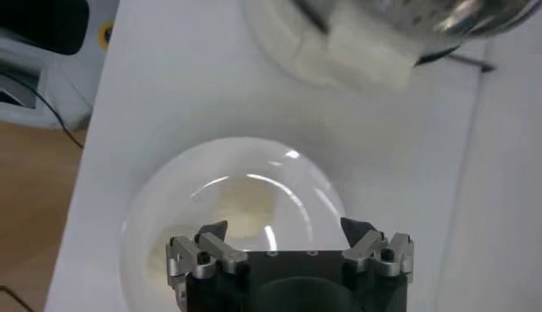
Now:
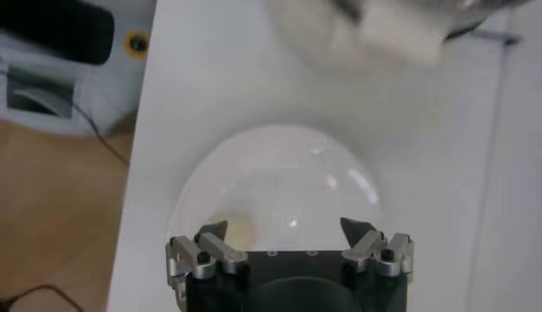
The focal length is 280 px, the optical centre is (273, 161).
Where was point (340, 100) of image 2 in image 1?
[313, 115]
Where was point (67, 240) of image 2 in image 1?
[23, 238]
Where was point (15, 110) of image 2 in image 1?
out of view
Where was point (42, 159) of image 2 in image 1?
[1, 150]
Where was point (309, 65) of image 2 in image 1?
[283, 76]
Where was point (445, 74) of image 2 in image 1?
[421, 95]
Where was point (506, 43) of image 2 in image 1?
[482, 70]
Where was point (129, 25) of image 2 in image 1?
[105, 15]
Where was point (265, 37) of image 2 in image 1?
[238, 43]
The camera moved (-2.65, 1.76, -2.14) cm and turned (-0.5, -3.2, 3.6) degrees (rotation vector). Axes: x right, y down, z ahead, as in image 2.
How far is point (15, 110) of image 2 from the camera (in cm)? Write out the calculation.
Same point in image 1: out of view, so can't triangulate
Depth by eye ≈ 81.7 cm
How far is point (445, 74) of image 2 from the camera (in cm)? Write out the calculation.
Same point in image 1: (421, 95)
Lens distortion: small
Without the rotation = (421, 95) rotated by (0.5, 3.2, -3.6) degrees = (437, 80)
Shift in x = 437 − 445 = -8 px, too small to triangulate
Depth by eye ≈ 47.4 cm
